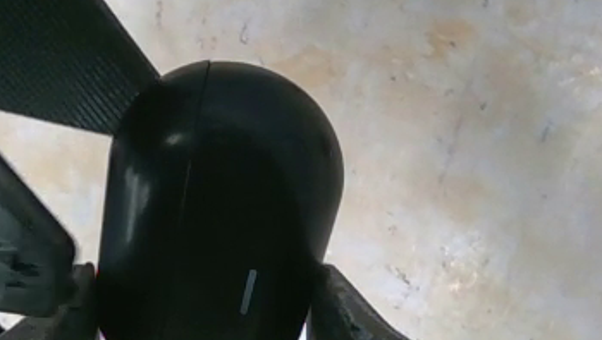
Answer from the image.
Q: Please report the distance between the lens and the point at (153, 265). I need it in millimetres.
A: 120
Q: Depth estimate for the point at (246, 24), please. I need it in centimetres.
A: 26.4
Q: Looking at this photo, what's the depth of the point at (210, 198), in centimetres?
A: 11.5
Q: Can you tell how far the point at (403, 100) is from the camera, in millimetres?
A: 240
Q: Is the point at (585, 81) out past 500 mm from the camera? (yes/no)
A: No.
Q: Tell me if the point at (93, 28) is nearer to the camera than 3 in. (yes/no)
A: No.
